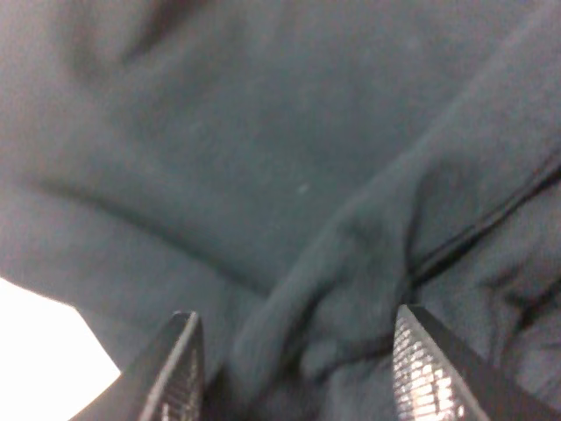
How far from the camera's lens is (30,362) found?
0.191 m

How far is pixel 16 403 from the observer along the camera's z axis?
0.627 feet

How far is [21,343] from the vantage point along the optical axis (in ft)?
0.626

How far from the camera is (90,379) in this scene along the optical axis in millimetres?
187

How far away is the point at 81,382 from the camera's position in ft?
0.615
